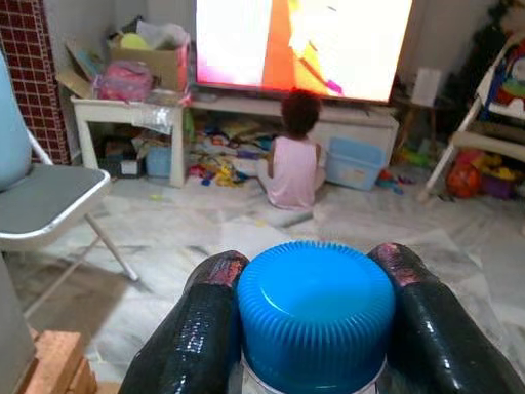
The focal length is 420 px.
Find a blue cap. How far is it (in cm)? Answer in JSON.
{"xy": [315, 312], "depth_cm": 6.8}
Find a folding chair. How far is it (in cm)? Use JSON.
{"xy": [43, 200], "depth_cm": 102.4}
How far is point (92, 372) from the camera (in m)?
1.025
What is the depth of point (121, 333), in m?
1.194
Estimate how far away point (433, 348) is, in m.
0.062
